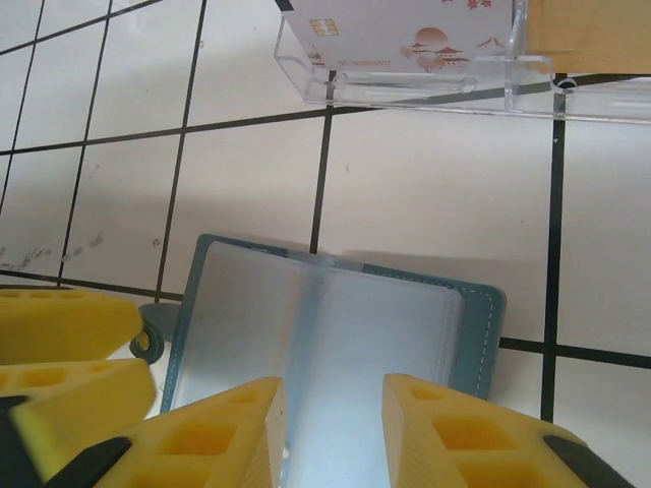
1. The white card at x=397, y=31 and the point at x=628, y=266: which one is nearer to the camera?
point at x=628, y=266
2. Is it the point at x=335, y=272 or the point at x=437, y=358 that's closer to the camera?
point at x=437, y=358
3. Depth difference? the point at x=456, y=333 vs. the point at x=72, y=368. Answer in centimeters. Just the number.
2.6
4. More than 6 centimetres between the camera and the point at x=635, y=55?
Yes.
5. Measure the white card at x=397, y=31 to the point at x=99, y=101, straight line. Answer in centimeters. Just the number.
23.3
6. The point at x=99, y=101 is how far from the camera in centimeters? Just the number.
28.9
